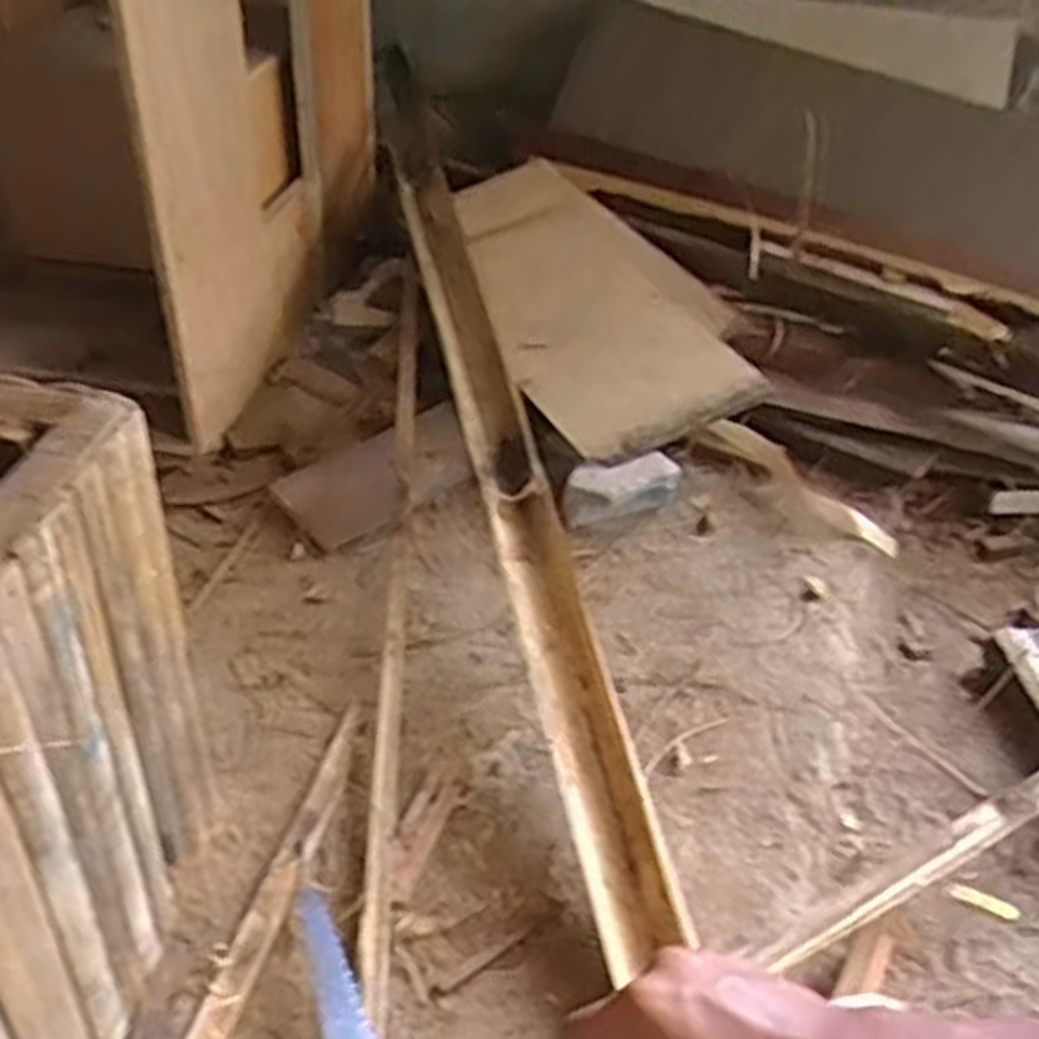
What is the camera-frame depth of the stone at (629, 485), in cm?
126.2
